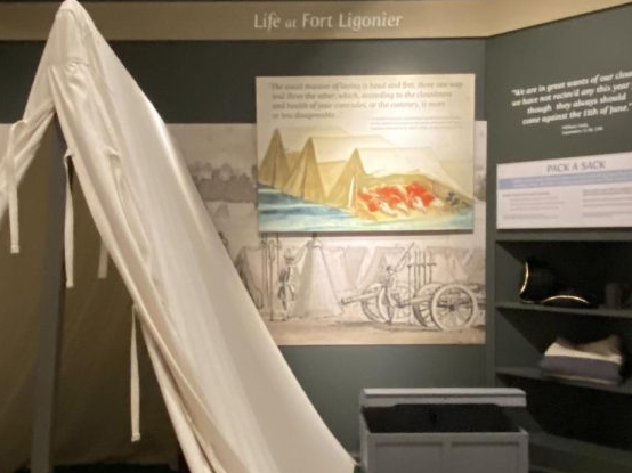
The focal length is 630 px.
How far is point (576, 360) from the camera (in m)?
2.959
